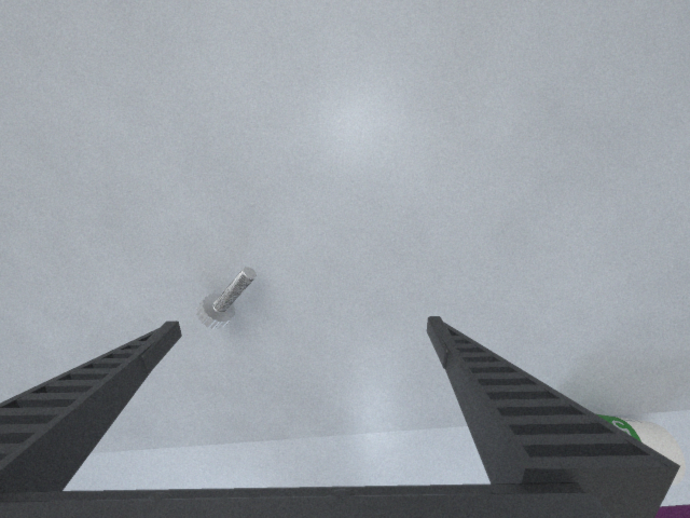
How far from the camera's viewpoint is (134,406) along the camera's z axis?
24.5 centimetres

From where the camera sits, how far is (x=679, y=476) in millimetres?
167

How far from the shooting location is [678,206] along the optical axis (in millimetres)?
128

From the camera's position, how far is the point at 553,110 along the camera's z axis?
0.378 ft

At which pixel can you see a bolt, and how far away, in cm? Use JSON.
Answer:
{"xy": [219, 308], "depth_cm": 16.5}

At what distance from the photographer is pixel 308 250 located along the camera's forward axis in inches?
6.17

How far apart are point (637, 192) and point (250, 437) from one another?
29.4 centimetres

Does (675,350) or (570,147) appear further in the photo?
(675,350)

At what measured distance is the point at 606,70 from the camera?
0.108m

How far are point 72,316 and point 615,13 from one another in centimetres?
31.1

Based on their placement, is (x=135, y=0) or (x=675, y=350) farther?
(x=675, y=350)

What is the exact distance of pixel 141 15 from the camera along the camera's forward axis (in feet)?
0.373

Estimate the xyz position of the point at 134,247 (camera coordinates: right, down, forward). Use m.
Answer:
(-0.116, -0.006, 0.167)

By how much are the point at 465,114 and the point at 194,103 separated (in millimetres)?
111

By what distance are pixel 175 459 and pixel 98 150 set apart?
282mm

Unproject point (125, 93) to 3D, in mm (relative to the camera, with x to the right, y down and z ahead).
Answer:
(-93, -70, 128)

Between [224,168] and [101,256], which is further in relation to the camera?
[101,256]

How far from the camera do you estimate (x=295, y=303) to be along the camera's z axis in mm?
175
